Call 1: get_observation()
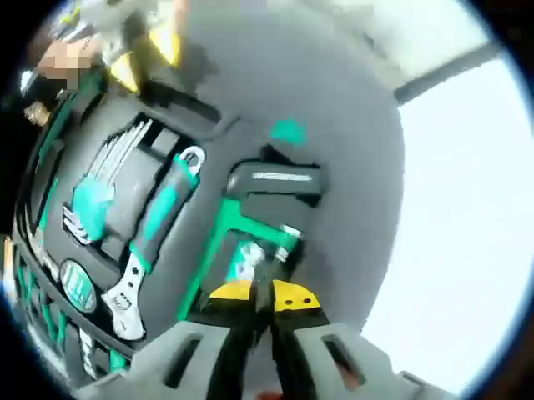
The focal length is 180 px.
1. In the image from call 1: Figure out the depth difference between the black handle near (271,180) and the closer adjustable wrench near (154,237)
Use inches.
1.6 inches.
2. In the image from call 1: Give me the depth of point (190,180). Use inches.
5.3 inches.
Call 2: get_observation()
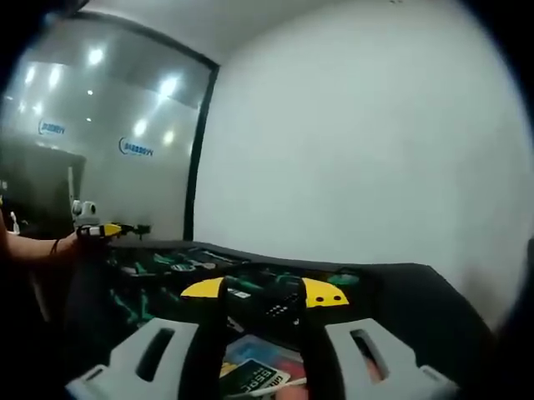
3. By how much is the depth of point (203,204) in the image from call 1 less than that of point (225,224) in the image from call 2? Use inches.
29.7 inches.
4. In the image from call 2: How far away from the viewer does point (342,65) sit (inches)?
23.0 inches.
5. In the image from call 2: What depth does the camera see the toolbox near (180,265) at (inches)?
13.2 inches.
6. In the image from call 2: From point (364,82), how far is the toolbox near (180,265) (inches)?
35.0 inches.
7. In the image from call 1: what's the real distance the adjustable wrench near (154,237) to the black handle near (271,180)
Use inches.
4.5 inches.
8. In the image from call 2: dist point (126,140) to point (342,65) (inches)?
48.6 inches.
